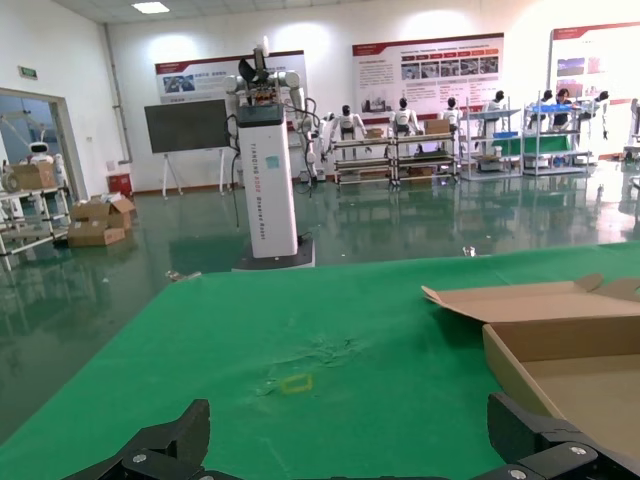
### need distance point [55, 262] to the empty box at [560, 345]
4.54 metres.

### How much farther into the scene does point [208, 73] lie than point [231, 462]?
6.21 metres.

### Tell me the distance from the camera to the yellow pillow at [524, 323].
Yellow pillow not visible.

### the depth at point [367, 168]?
6.14 metres.

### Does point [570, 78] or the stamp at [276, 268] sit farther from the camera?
Not in the image.

